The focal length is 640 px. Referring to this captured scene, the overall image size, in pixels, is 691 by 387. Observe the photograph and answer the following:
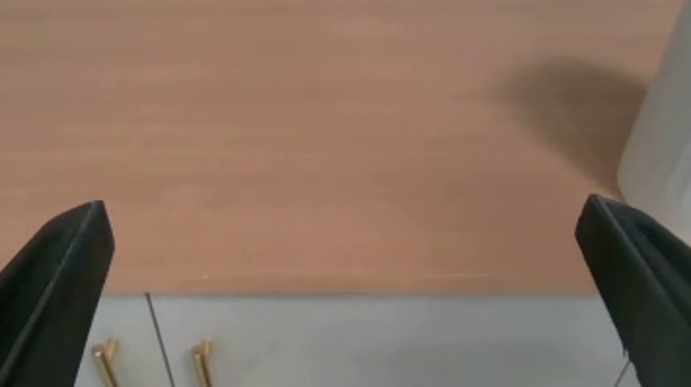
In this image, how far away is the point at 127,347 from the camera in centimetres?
50.1

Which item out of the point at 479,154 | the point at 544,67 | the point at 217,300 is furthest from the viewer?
the point at 544,67

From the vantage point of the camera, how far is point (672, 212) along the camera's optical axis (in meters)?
0.474

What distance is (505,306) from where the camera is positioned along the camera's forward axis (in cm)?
48.1

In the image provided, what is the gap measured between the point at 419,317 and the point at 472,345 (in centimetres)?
6.1

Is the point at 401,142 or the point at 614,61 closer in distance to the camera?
the point at 401,142

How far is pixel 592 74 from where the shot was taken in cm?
70.6

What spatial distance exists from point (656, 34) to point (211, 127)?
549 mm

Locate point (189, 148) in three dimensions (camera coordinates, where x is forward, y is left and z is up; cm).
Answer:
(57.5, 14.4, 4.1)

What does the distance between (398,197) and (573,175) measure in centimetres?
15.7

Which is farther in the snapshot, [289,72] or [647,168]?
[289,72]

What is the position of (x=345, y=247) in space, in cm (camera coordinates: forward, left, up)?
(47.5, 0.2, -4.2)

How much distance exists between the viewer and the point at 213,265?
456mm

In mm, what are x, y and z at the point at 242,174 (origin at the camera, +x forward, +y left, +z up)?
(547, 91, 16)

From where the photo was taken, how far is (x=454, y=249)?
479 millimetres

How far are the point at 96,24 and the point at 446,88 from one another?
1.463ft

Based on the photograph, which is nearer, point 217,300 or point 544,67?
point 217,300

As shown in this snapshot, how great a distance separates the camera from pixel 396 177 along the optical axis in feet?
1.797

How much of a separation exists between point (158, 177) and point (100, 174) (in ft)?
0.176

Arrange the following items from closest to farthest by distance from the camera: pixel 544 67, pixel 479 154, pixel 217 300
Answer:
pixel 217 300, pixel 479 154, pixel 544 67

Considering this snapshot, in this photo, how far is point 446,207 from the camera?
1.701 feet

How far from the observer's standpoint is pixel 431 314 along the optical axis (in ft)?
1.583

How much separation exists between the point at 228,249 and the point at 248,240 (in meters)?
0.017
